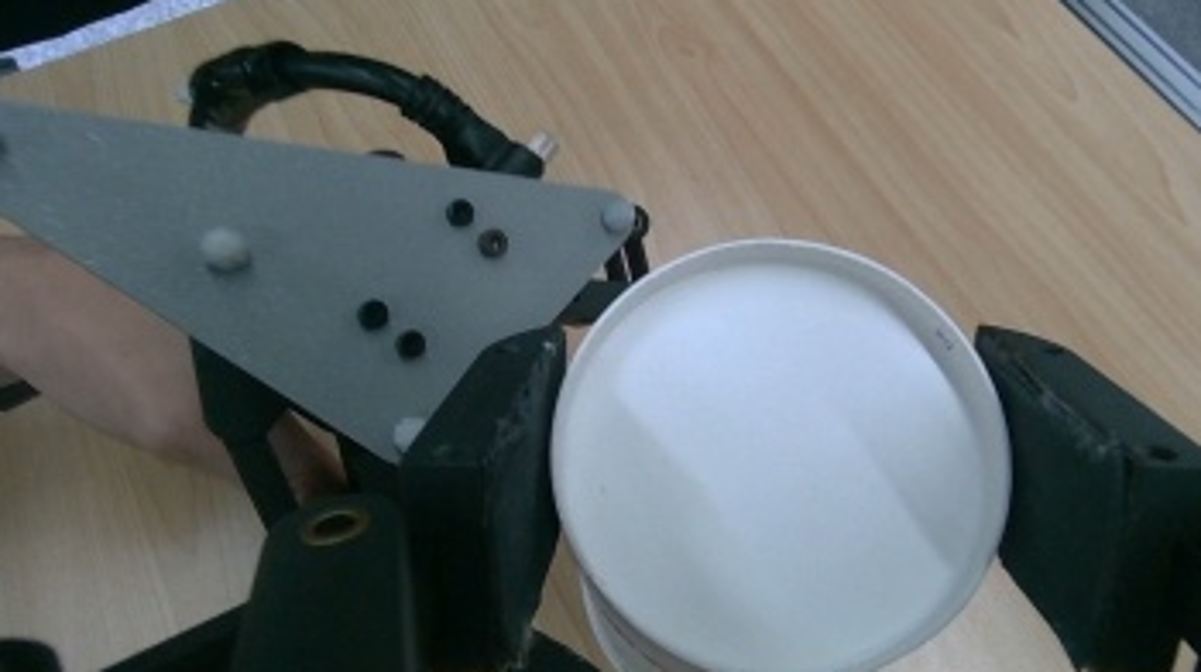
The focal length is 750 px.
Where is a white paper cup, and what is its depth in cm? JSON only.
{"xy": [780, 471], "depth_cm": 8.4}
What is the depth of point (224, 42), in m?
0.409
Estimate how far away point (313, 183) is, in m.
0.103
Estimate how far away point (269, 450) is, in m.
0.152
